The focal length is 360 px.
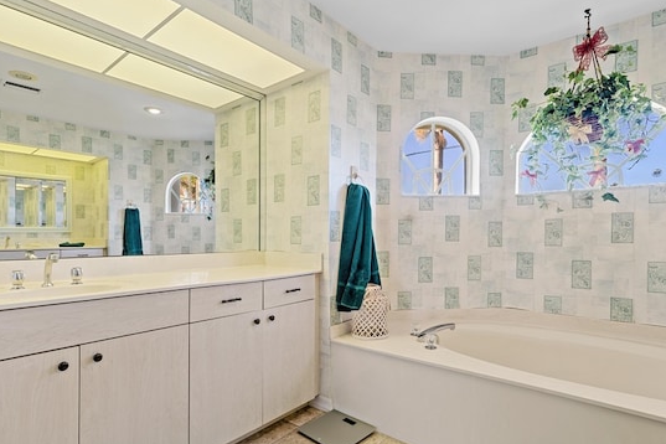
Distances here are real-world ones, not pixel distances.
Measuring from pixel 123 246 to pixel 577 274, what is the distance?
9.43ft

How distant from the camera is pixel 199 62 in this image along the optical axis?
7.05 ft

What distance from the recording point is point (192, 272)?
202cm

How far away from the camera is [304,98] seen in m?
2.37

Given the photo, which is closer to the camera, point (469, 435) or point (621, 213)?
point (469, 435)

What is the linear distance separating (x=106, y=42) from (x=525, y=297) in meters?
3.09

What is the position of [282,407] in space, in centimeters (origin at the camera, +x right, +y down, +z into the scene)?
(-29, 103, 194)

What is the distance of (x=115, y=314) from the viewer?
1.28 metres

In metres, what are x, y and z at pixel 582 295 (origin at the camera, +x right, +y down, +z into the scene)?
(1.67, 0.50, 2.52)

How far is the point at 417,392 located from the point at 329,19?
7.33 feet

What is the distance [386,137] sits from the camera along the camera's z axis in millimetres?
2784

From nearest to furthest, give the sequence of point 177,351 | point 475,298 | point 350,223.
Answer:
point 177,351, point 350,223, point 475,298

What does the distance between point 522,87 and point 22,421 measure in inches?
133

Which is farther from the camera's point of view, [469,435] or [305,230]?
[305,230]

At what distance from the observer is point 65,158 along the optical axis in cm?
171

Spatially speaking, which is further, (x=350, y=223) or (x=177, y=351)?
(x=350, y=223)

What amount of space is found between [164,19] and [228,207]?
1108 mm

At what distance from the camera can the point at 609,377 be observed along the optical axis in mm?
2231

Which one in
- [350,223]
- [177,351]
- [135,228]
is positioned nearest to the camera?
[177,351]

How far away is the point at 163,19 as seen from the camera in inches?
69.6

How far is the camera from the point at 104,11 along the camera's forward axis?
167 cm

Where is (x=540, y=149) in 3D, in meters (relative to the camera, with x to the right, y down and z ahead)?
(1.48, -0.52, 2.71)

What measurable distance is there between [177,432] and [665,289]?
9.17 ft
